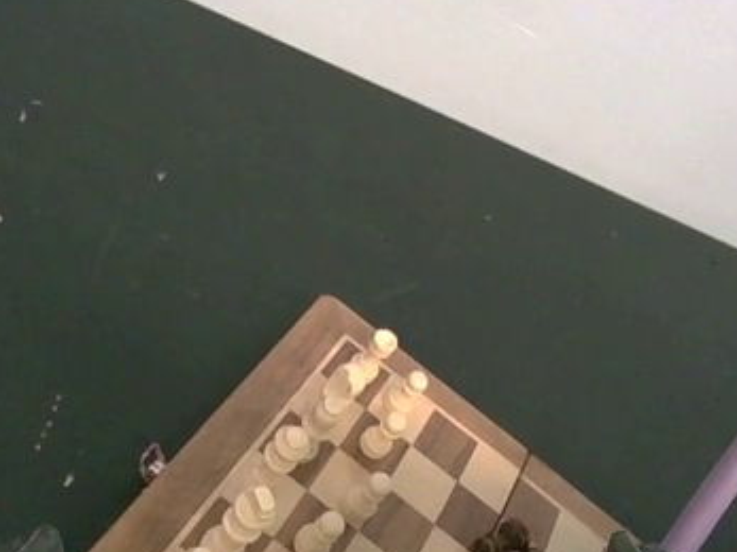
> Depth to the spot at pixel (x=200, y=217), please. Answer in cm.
Its depth is about 49.2 centimetres.
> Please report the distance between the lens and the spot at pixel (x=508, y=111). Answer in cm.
Roughly 72.9 centimetres.
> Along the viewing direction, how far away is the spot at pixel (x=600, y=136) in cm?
Estimated at 74.7 centimetres.
